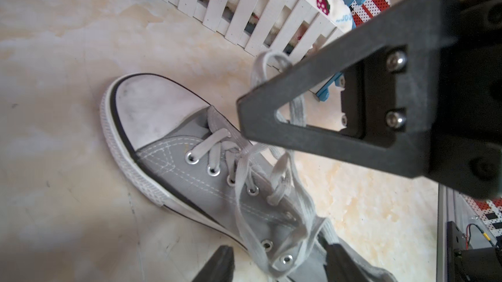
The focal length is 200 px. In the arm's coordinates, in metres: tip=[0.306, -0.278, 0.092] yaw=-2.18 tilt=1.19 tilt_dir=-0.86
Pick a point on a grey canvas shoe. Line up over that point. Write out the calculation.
Grey canvas shoe: pixel (185, 157)
Where the gripper would land: (222, 273)
Offset right in the picture ≈ -0.051 m
Offset up in the picture ≈ 0.057 m
Picture right, in the arm's axes = (cos(yaw), sin(yaw)) = (cos(-2.18), sin(-2.18)) = (-0.572, -0.820)
Picture up, in the arm's axes = (-sin(yaw), cos(yaw)) = (0.820, -0.572)
Move = offset right × picture right + offset up × picture up = -0.051 × (-0.572, -0.820) + 0.057 × (0.820, -0.572) = (0.076, 0.009) m
Goal = tip + move = (0.306, -0.278) + (0.076, 0.009) = (0.382, -0.269) m
Distance to move = √(0.076² + 0.009²) = 0.077 m
Lined up already (within 0.02 m)? 0.077 ≥ 0.02, so no
